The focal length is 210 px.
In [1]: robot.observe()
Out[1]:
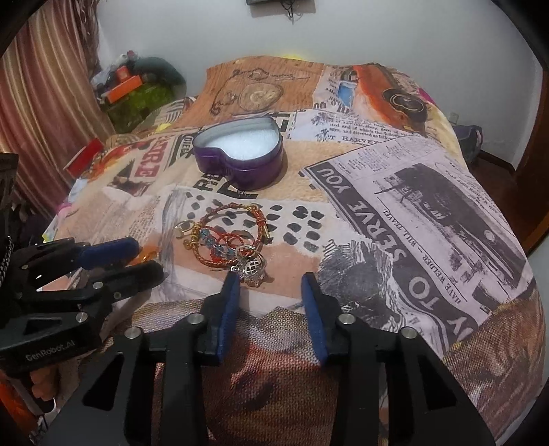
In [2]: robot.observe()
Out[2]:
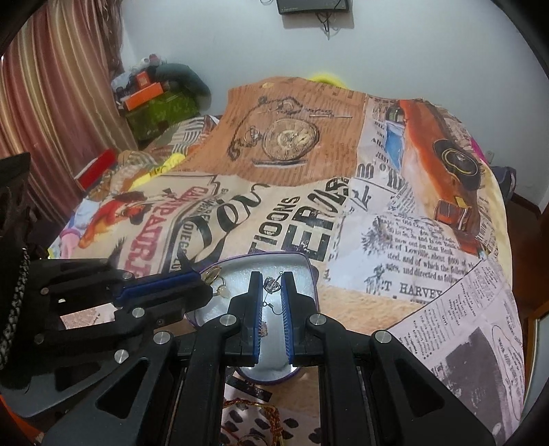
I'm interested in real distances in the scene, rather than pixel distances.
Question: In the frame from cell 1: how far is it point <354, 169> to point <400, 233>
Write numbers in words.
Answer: three inches

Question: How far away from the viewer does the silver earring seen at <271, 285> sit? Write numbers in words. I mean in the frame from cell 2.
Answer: six inches

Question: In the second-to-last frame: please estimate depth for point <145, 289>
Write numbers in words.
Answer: five inches

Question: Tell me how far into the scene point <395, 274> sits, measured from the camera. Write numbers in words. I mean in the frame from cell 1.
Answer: five inches

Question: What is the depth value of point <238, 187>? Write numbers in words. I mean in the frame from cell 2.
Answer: sixteen inches

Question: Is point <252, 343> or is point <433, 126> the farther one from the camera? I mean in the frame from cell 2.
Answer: point <433, 126>

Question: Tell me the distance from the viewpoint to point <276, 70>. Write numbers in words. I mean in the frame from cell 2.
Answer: forty-three inches

